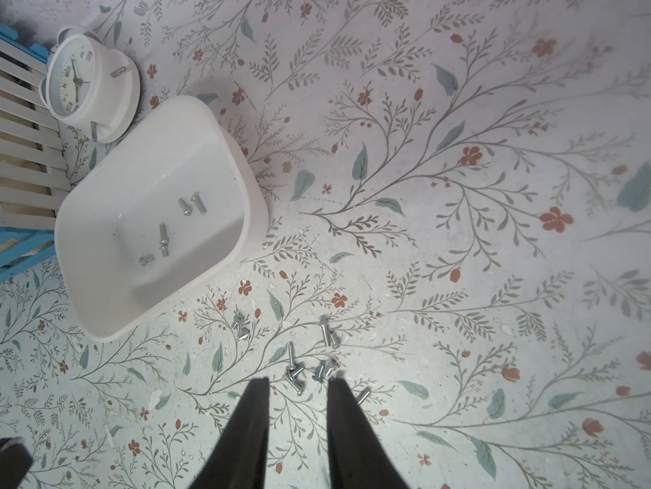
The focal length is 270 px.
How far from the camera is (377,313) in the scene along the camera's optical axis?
0.26 metres

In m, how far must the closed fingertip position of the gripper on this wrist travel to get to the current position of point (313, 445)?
0.23

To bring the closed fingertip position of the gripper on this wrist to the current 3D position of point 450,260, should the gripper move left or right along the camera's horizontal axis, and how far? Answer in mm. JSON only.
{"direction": "right", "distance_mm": 115}

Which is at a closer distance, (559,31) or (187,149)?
(559,31)

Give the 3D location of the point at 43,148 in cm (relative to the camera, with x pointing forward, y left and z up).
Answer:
(35.1, 41.0, 13.0)

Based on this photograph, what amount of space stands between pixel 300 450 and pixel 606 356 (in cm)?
26.3

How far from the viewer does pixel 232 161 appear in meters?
0.23

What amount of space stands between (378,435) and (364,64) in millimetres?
325

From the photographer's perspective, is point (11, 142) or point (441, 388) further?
point (11, 142)

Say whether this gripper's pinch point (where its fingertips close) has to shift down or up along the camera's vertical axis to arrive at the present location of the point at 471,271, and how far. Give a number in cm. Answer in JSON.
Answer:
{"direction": "up", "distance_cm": 2.8}

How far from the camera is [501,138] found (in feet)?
0.78

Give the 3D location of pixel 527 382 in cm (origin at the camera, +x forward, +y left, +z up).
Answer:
(23.4, -15.6, -10.0)

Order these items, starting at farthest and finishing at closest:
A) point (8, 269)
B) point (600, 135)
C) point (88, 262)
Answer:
point (8, 269)
point (88, 262)
point (600, 135)

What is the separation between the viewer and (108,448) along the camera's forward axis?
0.34 metres

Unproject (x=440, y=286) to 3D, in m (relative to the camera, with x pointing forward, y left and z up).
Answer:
(0.250, -0.097, -0.034)

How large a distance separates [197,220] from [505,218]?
305 mm

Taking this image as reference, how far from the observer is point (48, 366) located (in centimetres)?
37.9

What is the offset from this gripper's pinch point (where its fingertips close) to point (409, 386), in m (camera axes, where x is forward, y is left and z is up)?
(0.159, -0.083, -0.069)

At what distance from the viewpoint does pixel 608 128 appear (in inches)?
8.79

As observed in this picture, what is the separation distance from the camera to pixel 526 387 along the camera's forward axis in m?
0.23

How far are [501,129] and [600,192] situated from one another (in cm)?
7.9

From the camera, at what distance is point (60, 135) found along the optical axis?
37.7cm

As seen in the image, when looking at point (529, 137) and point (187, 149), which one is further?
point (187, 149)

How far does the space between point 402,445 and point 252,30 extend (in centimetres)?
42.2

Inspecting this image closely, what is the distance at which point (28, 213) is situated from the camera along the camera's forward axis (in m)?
0.31

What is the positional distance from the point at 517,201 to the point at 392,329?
0.14m

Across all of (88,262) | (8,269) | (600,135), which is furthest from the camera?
(8,269)
